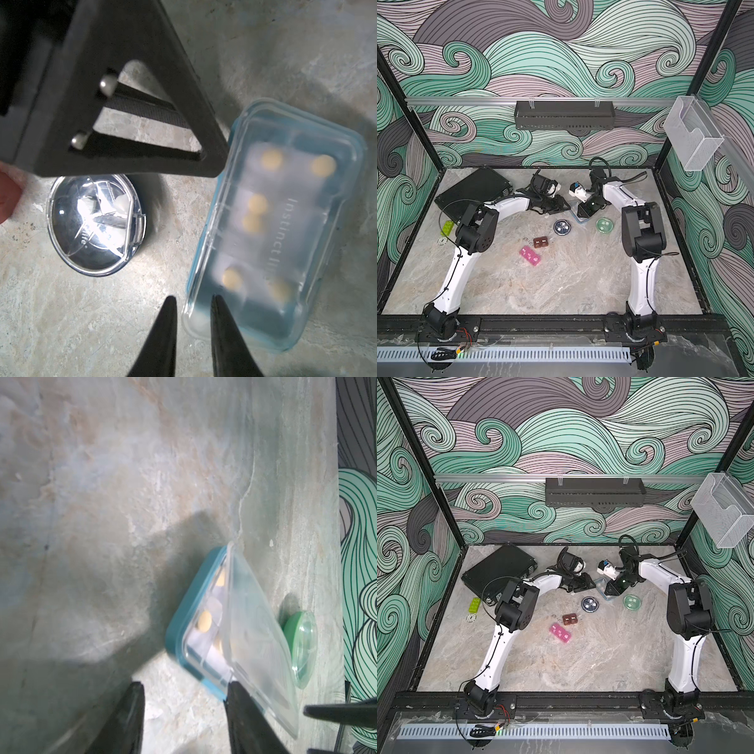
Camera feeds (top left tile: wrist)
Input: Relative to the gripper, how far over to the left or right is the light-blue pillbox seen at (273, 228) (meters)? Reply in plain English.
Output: Measured sideways from the fingers, the position of the light-blue pillbox seen at (273, 228) is 0.049 m to the right.
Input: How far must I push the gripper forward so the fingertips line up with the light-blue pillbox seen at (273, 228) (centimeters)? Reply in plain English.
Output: To be level with the light-blue pillbox seen at (273, 228), the gripper must still advance 3.9 cm.
